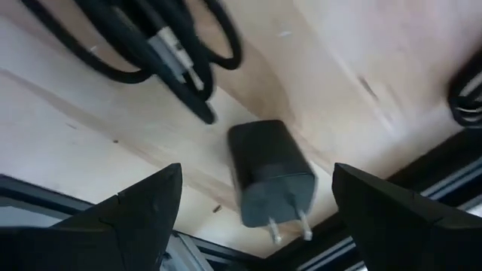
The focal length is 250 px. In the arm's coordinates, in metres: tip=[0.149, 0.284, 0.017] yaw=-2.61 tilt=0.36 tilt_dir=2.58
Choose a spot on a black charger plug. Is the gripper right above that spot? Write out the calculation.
Black charger plug: at (269, 181)
Going straight down, the gripper lands at: (263, 176)
Gap right in the image: about -0.002 m
Gap up in the image: about 0.009 m (measured parallel to the ground, though from here the point appears below the landing spot)
Image right, in the arm's axes = (cos(yaw), sin(yaw)) = (cos(-2.61), sin(-2.61)) = (-0.862, -0.507)
Image up, in the arm's axes = (-sin(yaw), cos(yaw)) = (0.507, -0.862)
Move = gap right * image right + gap up * image up = -0.002 * (-0.862, -0.507) + 0.009 * (0.507, -0.862) = (0.006, -0.007) m
Target = tip + move = (0.149, 0.284) + (0.006, -0.007) = (0.155, 0.277) m
Length of the move = sqrt(0.006^2 + (-0.007)^2) = 0.009 m
Lined up (within 0.02 m)? 0.009 < 0.02, so yes
